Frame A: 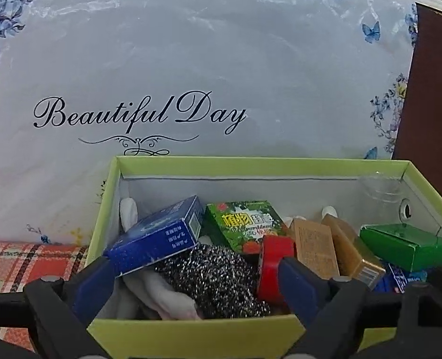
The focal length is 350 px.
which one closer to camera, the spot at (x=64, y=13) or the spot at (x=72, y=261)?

spot at (x=64, y=13)

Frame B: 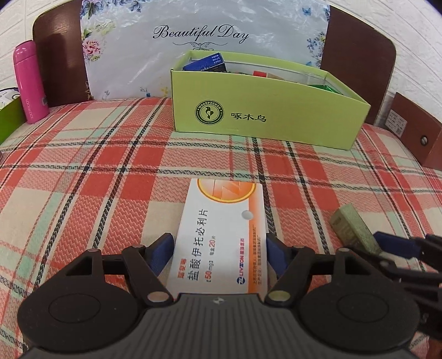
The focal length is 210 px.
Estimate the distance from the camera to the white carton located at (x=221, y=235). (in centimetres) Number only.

14.2

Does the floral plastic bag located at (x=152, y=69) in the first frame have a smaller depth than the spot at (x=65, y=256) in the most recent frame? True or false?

false

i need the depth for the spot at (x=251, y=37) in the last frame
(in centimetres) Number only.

29.5

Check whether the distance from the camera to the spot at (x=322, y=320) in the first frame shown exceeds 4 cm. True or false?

true

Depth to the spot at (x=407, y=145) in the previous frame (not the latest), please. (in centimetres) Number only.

31.6

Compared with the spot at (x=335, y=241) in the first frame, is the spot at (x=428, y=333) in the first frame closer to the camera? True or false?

true

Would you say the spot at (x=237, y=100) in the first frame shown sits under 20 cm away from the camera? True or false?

false

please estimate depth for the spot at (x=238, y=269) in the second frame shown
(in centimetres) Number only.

12.4

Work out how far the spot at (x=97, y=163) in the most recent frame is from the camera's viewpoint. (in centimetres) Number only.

21.4

